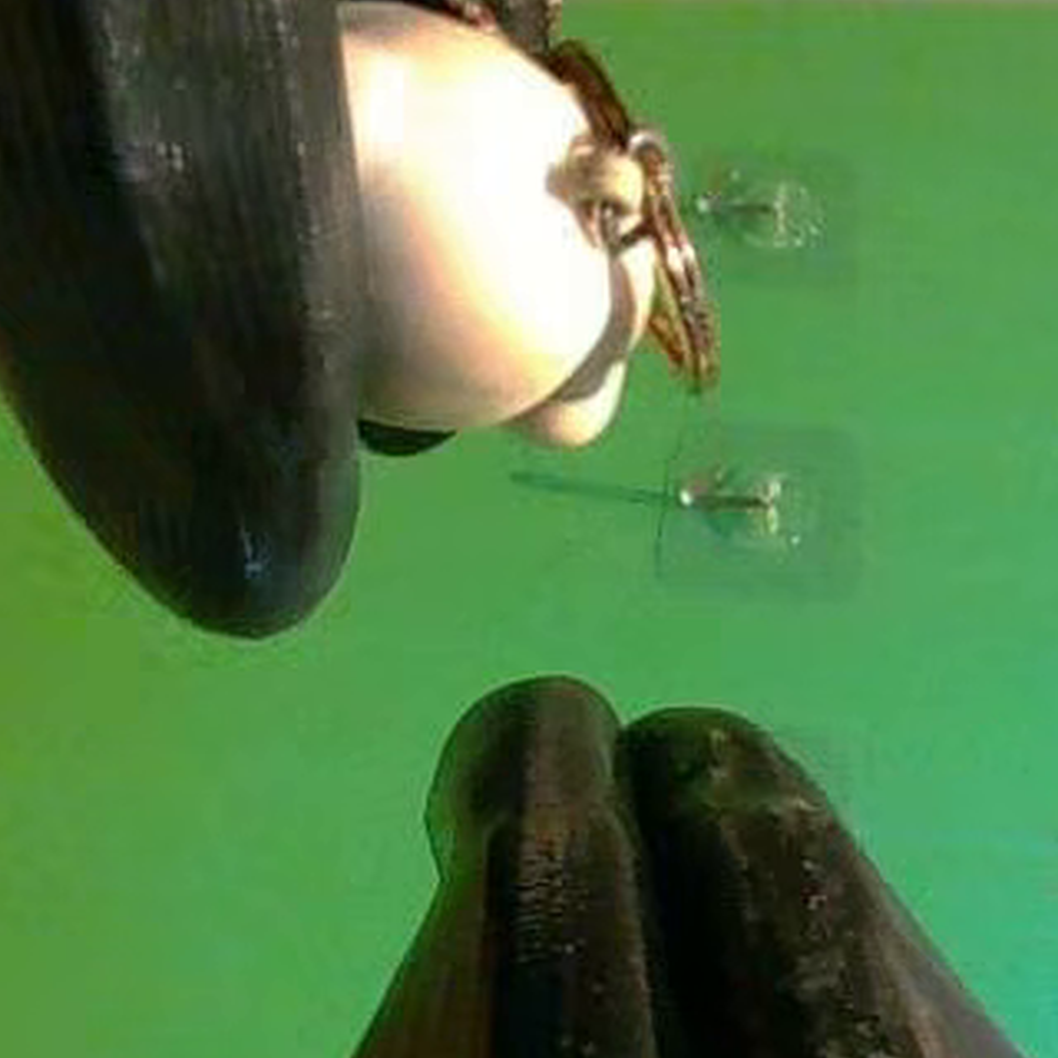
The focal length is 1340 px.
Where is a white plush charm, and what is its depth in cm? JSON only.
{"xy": [504, 309], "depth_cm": 8.7}
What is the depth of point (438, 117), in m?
0.082
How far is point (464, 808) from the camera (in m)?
0.083
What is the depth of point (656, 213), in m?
0.094
